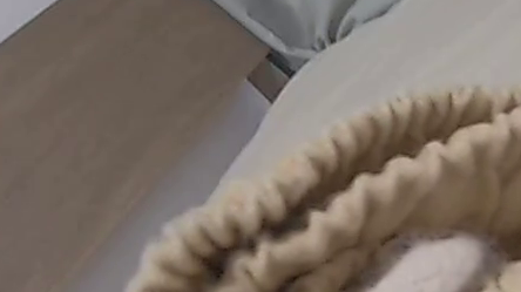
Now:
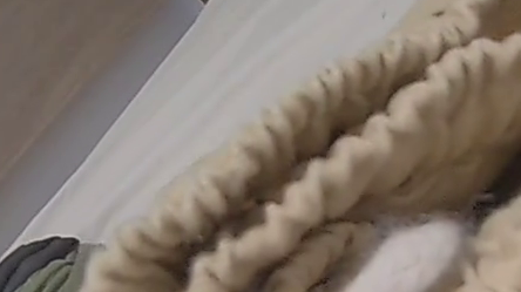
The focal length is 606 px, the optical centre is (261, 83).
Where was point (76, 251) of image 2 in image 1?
out of view
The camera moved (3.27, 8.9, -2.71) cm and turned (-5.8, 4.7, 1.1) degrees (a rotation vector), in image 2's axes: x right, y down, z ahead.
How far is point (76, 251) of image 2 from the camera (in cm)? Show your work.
Match in image 1: out of view, so can't triangulate
Estimated depth ~ 49.4 cm
